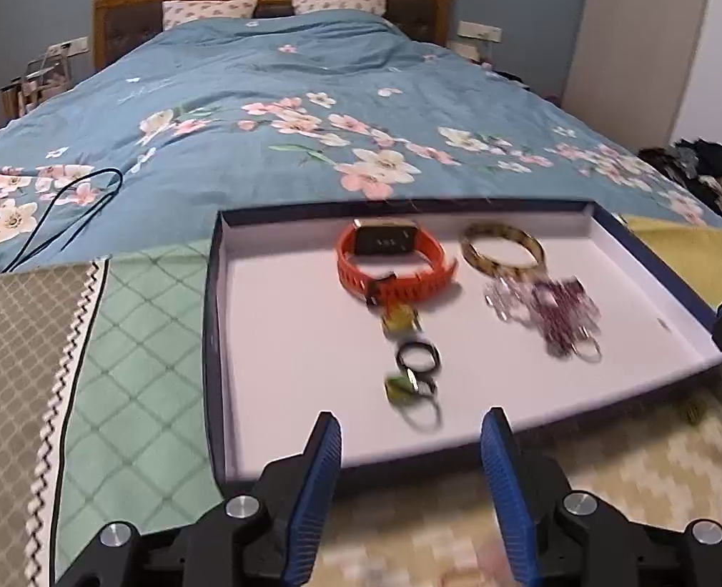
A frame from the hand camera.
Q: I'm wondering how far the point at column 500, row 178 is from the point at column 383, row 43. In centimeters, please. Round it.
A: Around 127 centimeters.
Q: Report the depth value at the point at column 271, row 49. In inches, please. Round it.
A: I'd say 58 inches.
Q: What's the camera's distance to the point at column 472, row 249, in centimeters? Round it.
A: Its depth is about 29 centimeters.
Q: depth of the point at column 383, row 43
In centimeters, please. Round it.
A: Depth: 157 centimeters.
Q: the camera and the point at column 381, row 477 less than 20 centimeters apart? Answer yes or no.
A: Yes
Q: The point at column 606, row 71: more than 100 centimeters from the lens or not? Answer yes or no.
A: Yes
